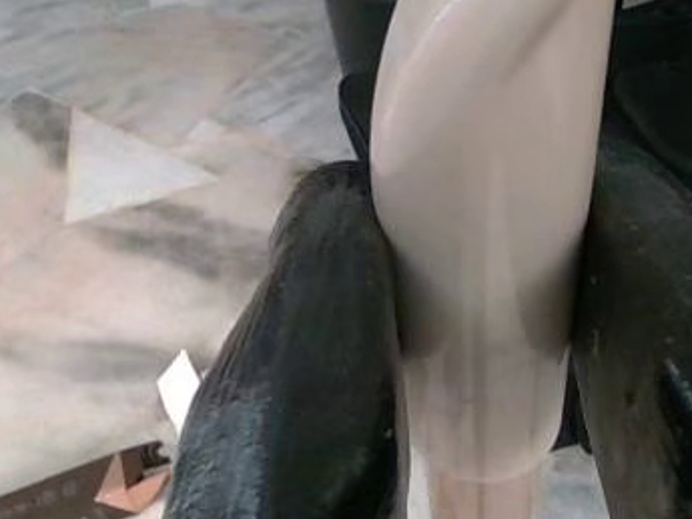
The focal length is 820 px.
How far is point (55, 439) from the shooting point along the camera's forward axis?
35.15 inches

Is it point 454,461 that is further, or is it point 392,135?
point 454,461

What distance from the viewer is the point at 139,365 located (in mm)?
938

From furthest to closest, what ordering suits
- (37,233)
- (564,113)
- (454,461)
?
(37,233) → (454,461) → (564,113)

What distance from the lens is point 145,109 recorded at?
1244 mm

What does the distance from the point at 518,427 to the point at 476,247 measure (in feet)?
0.115

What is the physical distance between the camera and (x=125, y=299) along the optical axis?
1.002 metres

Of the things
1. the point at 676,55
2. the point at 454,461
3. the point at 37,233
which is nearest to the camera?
the point at 454,461

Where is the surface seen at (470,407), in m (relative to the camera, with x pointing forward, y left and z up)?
(0.095, -0.014, -0.017)

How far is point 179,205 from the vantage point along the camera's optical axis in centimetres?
109.8

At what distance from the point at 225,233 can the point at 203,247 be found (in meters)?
0.033

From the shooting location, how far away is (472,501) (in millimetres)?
116

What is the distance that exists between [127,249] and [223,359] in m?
1.023

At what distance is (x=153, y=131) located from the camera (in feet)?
3.956

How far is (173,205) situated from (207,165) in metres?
0.082

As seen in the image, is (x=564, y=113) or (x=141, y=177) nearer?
(x=564, y=113)

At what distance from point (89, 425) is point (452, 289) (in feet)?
2.900

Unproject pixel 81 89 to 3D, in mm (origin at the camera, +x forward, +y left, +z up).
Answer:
(1292, 414, 269)

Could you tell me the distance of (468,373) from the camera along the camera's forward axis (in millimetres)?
89

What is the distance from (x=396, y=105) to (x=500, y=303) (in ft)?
0.078

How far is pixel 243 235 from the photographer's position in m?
1.049

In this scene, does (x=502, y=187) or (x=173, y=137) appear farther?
(x=173, y=137)

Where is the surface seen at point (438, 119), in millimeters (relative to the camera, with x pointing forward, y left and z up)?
(65, -7, 11)
